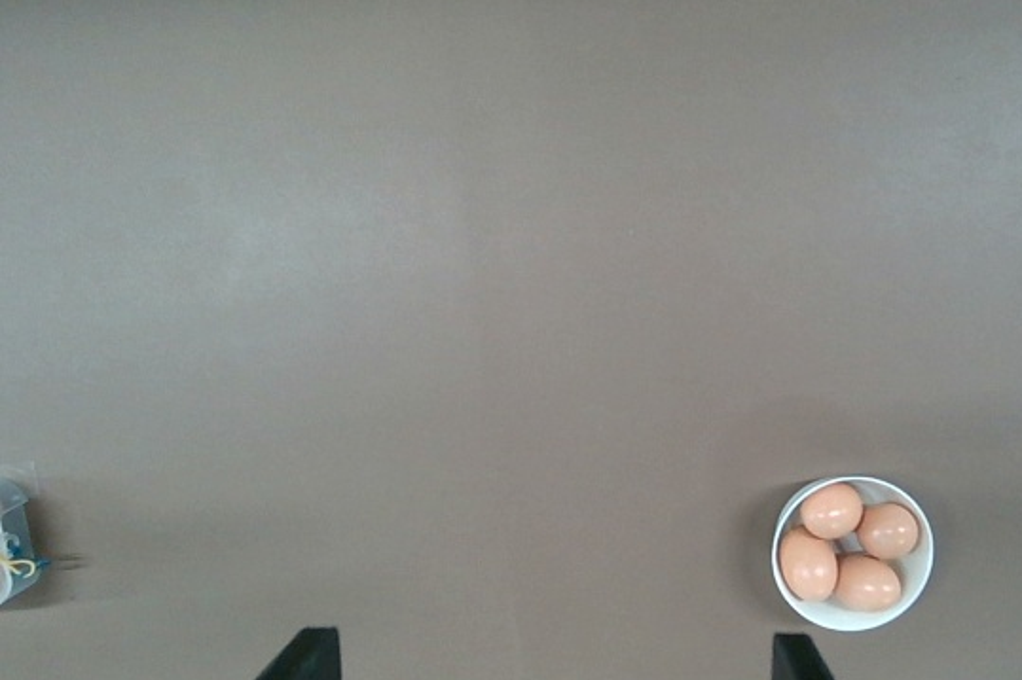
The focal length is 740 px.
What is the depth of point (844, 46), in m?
0.534
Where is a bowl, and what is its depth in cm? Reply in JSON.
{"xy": [875, 491], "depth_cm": 55.3}
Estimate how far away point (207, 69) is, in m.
0.547
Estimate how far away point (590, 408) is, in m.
0.572
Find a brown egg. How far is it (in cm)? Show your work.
Location: (806, 557)
Endpoints: (807, 533), (807, 599)
Size in the image = 599 - 533 = 66 px
Real size ~ 4.8 cm
Depth = focal length * real size / size in the image = 740 * 4.8 / 66 = 53.8 cm
